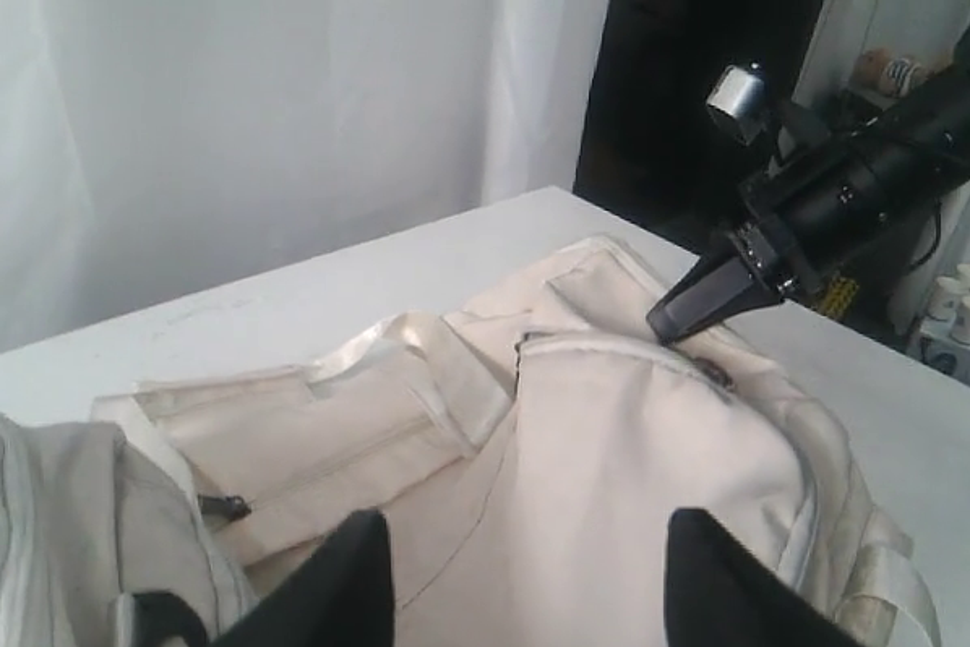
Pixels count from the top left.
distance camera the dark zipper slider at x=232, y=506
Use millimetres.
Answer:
From where the picture was taken, the dark zipper slider at x=232, y=506 is about 451 millimetres away.
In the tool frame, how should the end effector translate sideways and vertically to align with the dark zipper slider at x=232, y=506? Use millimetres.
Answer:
The in-plane displacement from the gripper axis to the dark zipper slider at x=232, y=506 amounts to 161 millimetres to the left and 167 millimetres down.
